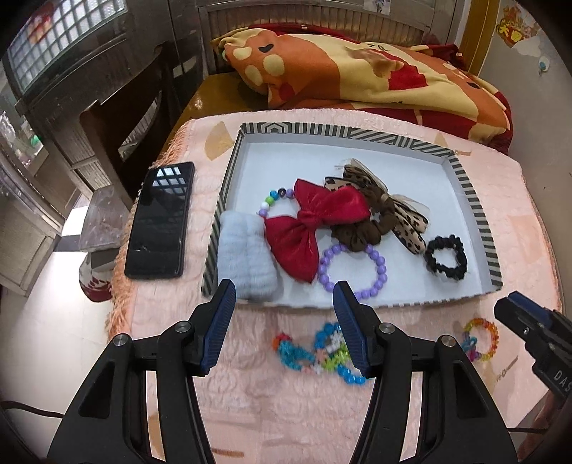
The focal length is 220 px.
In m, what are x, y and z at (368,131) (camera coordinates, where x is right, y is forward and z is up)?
(0.116, 0.263, 0.140)

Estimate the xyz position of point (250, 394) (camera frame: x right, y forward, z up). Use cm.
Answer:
(-2.9, 15.9, -14.5)

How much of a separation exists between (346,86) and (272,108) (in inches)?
5.00

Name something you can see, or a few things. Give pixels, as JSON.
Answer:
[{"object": "tray", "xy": [475, 213]}, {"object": "blue-green bracelet", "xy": [321, 350]}]

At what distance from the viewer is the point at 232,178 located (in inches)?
9.53

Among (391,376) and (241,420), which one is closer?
(391,376)

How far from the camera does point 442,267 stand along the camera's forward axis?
7.59 inches

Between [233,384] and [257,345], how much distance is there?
0.151 feet

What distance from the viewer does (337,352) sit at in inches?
6.59

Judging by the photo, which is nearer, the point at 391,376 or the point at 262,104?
the point at 391,376

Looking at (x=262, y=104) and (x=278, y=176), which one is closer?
(x=278, y=176)

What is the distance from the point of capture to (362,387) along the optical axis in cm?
15.8

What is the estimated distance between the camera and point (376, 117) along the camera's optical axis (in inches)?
11.50

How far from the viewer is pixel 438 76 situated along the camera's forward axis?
0.847 ft

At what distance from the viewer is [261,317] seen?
0.630ft

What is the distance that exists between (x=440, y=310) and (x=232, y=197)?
0.269m

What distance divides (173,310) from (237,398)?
0.106 metres

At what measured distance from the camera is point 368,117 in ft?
0.957
